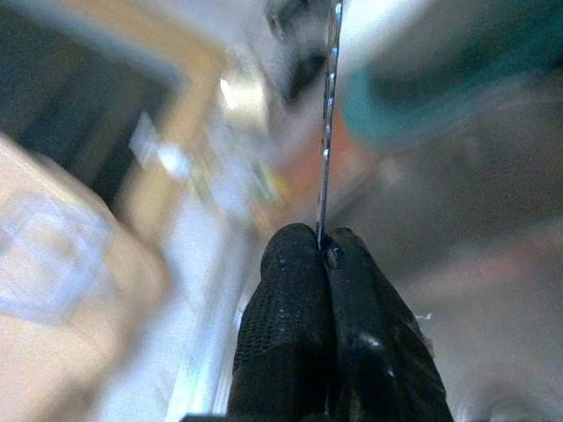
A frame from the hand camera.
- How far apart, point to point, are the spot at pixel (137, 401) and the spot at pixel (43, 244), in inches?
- ~8.0 inches
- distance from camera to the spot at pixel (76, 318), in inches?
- ~15.4 inches
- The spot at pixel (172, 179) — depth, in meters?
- ~0.541 meters
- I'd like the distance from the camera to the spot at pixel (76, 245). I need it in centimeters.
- ~39.7 centimeters
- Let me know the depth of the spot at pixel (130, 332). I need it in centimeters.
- ~41.9 centimeters
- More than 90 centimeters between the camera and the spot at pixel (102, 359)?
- no
